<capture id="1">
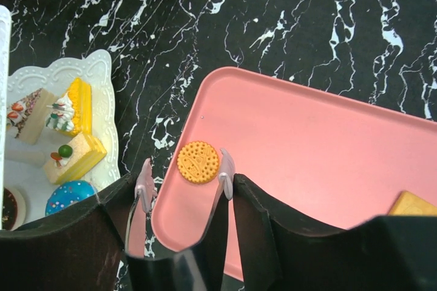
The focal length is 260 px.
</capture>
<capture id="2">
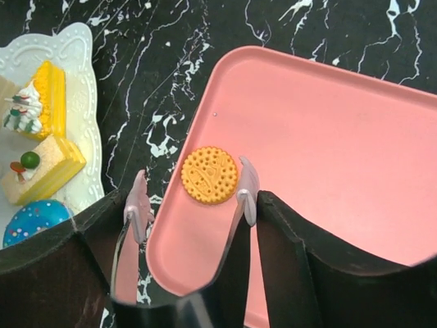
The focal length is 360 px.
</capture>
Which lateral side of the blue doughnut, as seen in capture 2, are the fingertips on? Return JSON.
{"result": "right"}
